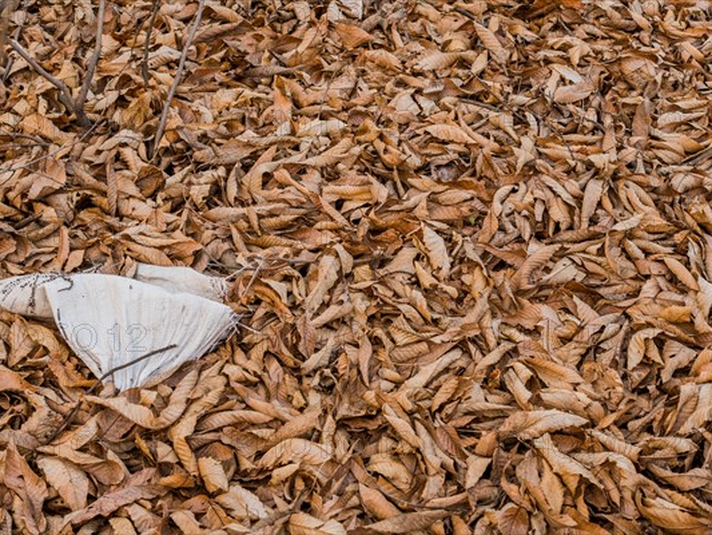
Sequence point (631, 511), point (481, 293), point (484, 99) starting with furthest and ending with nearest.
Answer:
1. point (484, 99)
2. point (481, 293)
3. point (631, 511)

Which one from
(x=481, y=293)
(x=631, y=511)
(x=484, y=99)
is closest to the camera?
(x=631, y=511)

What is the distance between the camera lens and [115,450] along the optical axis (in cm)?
183

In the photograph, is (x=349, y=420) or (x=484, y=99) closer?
(x=349, y=420)

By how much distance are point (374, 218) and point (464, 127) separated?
517mm

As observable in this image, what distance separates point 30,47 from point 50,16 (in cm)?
18

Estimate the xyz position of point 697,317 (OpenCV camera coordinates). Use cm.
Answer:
(89, 13, 210)

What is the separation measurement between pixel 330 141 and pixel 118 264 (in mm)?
763

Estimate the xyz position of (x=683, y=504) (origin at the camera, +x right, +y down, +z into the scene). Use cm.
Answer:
(72, 52, 178)

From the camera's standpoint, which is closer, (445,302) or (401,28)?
(445,302)

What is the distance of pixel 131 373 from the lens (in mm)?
1952

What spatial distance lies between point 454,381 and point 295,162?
2.81 feet

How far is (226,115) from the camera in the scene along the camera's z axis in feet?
8.52

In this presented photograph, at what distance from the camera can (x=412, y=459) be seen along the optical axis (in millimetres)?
1868

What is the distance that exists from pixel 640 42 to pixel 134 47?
182cm

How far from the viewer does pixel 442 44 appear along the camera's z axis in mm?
2906

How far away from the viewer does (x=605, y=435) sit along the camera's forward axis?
1880mm

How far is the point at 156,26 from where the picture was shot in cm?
291

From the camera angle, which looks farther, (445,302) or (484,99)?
(484,99)

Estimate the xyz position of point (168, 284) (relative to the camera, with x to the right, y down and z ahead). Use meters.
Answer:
(-0.49, 0.04, 2.13)

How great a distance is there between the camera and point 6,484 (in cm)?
175

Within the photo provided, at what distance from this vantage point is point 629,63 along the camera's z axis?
9.38ft

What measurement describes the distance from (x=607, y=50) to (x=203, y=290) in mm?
1753
